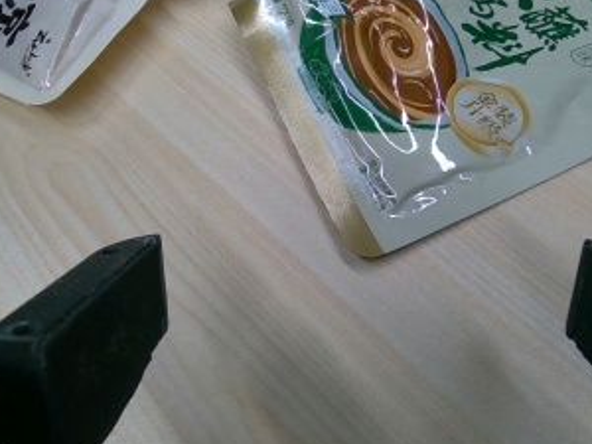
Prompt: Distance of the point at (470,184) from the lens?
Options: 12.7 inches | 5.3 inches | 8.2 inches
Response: 5.3 inches

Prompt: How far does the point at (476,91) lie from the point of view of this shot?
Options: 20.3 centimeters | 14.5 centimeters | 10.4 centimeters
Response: 14.5 centimeters

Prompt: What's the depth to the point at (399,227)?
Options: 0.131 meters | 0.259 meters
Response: 0.131 meters

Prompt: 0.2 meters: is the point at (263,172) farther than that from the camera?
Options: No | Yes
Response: No

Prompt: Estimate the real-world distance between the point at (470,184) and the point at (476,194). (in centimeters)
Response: 0.4 centimeters

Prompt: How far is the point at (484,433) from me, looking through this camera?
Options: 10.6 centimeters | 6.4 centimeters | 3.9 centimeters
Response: 10.6 centimeters

